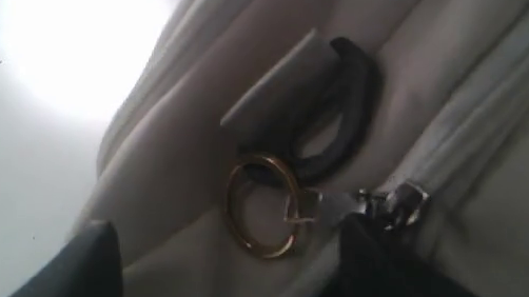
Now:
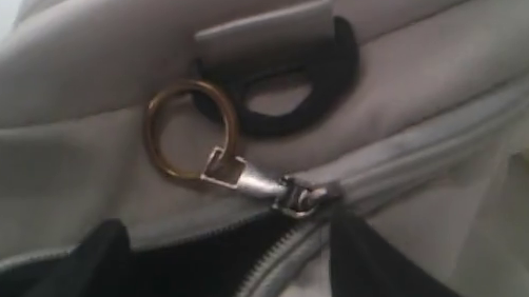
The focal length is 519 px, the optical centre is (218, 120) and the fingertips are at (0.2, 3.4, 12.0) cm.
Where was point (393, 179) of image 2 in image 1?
[466, 148]
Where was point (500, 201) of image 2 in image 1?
out of view
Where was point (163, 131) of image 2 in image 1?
[245, 219]
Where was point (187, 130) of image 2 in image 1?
[261, 207]
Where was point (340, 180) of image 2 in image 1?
[413, 176]
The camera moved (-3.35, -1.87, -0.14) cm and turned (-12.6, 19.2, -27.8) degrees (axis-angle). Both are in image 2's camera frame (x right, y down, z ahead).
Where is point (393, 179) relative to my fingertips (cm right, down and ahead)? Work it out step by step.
In image 1: (466, 148)
Lens distortion: small
Without the rotation = (466, 148) rotated by (12.6, -19.2, 27.8) degrees = (269, 102)
Parallax in x = 269 - 393 = -124 px
Pixels from centre = 269 - 218 = 51 px
Depth = (focal length × move right - pixels from centre × move ahead) / parallax = (519 × (-3.35) - 51 × (-0.14)) / (-124) = (-1738.65 - (-7.14)) / (-124) = -1731.51 / (-124) = 14.0 cm
Right of the camera = (x - centre x) × depth / focal length = (393 - 218) × 14.0 / 519 = 4.7 cm
Down from the camera = (y - centre y) × depth / focal length = (179 - 120) × 14.0 / 519 = 1.6 cm
From the fingertips = (right, down, depth) - fingertips = (4.7, 1.6, 14.0) - (0.2, 3.4, 12.0) = (4.5, -1.8, 2.0) cm
Between the fingers? no
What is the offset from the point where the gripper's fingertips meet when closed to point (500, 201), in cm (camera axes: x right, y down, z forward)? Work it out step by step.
In image 1: out of view, so can't triangulate
Depth ≈ 24.3 cm
Right of the camera ≈ 13.0 cm
Down from the camera ≈ 3.8 cm
From the fingertips = (right, down, depth) - fingertips = (13.0, 3.8, 24.3) - (0.2, 3.4, 12.0) = (12.8, 0.4, 12.3) cm
Between the fingers? no
